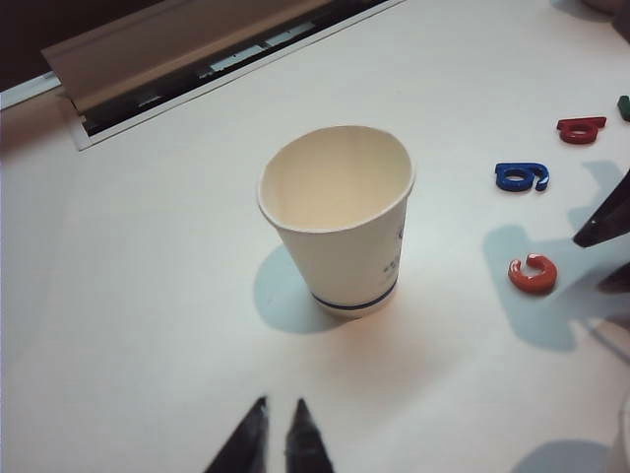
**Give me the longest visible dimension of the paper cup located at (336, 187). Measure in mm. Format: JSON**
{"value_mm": 92}

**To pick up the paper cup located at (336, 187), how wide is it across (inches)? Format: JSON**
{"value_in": 2.6}

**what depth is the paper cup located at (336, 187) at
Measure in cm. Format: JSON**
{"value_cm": 24.3}

